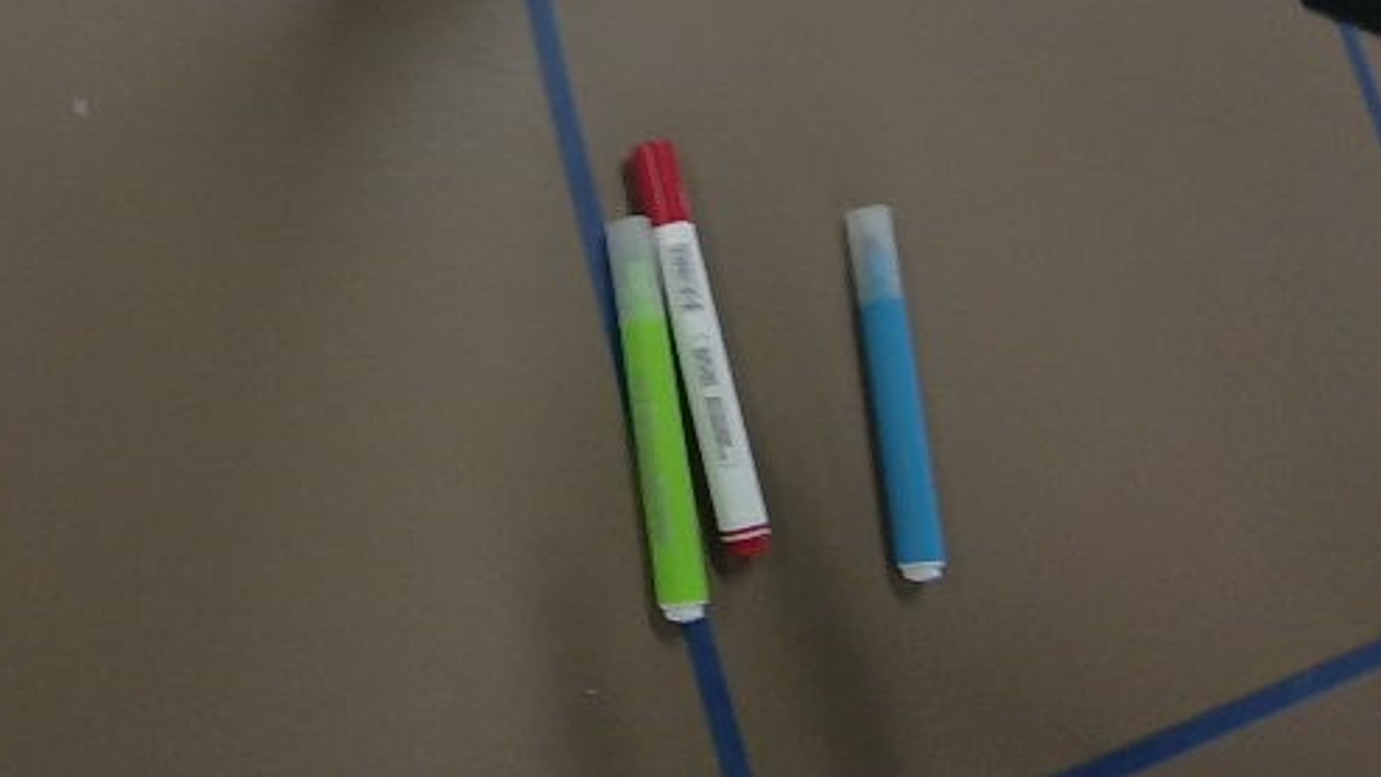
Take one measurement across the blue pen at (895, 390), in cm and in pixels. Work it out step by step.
Physical size ~ 13.2 cm
Endpoints: (870, 209), (923, 579)
Apparent size = sqrt((923 - 870)**2 + (579 - 209)**2) = 374 px
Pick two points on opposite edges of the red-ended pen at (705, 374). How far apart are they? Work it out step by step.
Physical size ~ 14.1 cm
Endpoints: (648, 145), (751, 554)
Apparent size = sqrt((751 - 648)**2 + (554 - 145)**2) = 422 px
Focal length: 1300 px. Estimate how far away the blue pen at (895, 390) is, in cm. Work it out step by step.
Depth = focal length * physical size / apparent size = 1300 * 13.2 / 374 = 45.9 cm
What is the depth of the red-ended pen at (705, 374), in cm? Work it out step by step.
Depth = focal length * physical size / apparent size = 1300 * 14.1 / 422 = 43.4 cm
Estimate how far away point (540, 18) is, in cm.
46.7
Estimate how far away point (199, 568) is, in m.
0.379
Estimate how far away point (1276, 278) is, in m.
0.531
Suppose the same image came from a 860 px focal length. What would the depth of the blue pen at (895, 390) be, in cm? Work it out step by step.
Depth = focal length * physical size / apparent size = 860 * 13.2 / 374 = 30.4 cm
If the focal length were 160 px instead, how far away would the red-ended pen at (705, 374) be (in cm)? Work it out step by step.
Depth = focal length * physical size / apparent size = 160 * 14.1 / 422 = 5.3 cm
